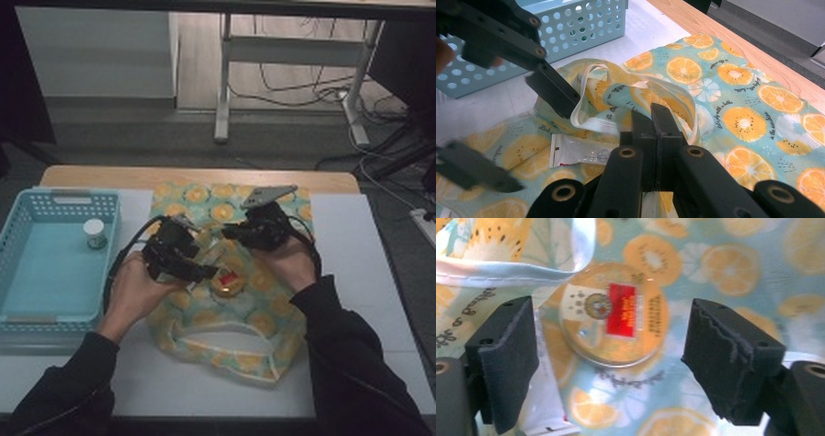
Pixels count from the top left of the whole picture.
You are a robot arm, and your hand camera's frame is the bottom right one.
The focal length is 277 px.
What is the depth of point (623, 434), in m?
0.173
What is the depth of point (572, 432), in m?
0.167
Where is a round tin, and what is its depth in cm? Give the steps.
Position in the image: (613, 323)
Endpoints: (559, 321), (667, 308)
Size in the image = √((667 − 559)² + (321 − 308)²) = 109 px
Actual size ≈ 7.1 cm
Distance = focal length × actual size / size in the image = 277 × 7.1 / 109 = 18.0 cm
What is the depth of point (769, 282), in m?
0.223
